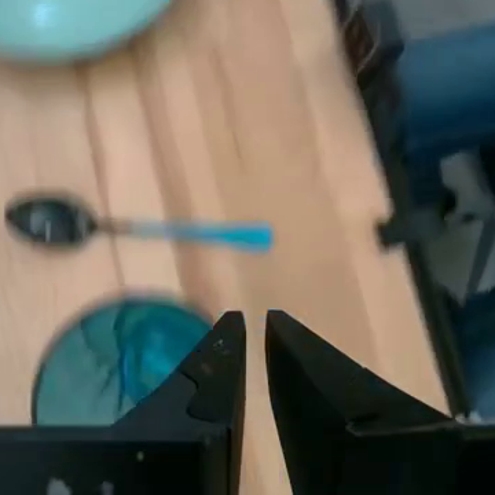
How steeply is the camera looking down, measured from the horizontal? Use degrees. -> 79
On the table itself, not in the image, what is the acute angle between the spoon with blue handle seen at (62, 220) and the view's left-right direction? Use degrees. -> 0
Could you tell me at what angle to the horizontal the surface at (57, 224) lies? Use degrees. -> 27
